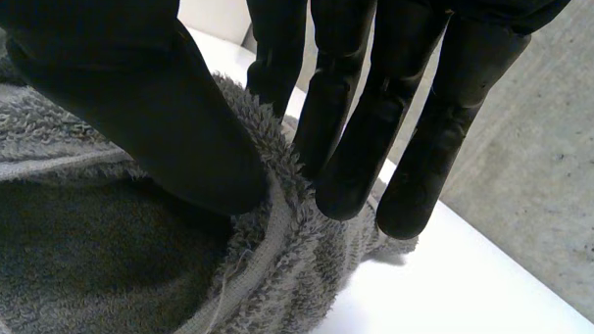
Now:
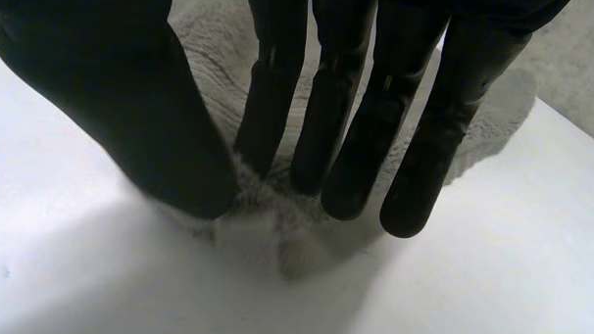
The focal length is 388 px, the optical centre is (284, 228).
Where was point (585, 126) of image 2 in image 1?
out of view
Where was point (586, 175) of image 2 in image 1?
out of view
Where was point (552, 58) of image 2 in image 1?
out of view
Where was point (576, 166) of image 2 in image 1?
out of view
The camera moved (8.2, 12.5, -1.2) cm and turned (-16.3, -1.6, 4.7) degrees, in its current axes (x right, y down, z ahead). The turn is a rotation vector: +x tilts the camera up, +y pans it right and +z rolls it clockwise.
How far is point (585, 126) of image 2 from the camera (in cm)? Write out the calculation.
Match in image 1: out of view, so can't triangulate
Depth by eye ~ 51.6 cm
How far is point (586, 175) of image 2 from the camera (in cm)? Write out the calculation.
Match in image 1: out of view, so can't triangulate
Depth by eye ~ 38.9 cm
